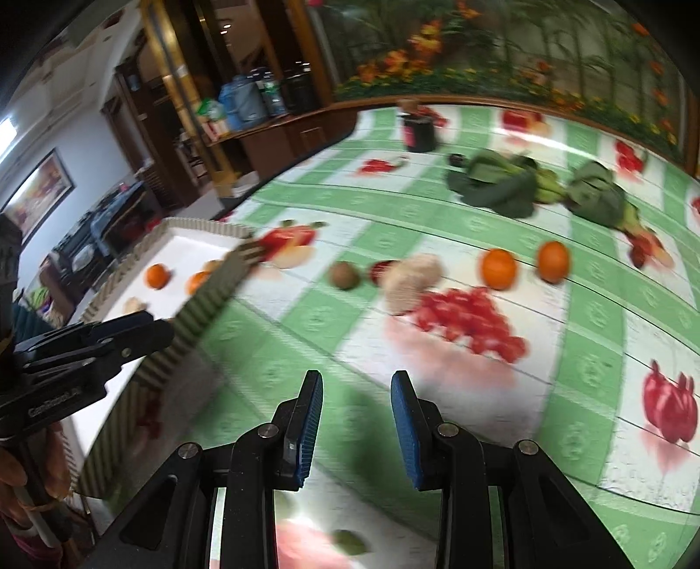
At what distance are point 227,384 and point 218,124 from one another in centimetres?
197.3

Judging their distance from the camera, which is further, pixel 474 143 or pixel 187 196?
pixel 187 196

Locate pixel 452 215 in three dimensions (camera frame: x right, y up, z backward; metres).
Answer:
(0.100, 0.096, -0.244)

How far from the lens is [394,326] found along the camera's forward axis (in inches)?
7.14

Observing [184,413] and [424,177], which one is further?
[424,177]

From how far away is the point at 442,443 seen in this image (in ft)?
0.232

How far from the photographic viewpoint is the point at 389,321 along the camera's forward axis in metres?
0.185

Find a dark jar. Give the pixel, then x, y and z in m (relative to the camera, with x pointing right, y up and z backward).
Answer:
[418,124], at (0.101, 0.284, -0.330)

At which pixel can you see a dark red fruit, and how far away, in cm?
(379,270), 19.7 cm

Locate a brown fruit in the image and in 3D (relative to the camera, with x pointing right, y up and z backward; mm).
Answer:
(344, 274), at (-6, 28, -201)

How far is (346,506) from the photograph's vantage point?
116mm

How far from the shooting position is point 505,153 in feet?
1.058

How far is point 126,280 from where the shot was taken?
29.9 centimetres

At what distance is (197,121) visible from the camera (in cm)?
142.7

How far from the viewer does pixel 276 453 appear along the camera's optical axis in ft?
0.230

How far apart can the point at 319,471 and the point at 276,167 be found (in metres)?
1.657

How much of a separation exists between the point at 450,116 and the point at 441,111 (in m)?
0.021

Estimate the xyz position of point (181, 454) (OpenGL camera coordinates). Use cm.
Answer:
(-5.1, -4.2, -6.0)

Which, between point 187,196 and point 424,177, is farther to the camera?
point 187,196

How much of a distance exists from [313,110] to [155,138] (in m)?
2.821
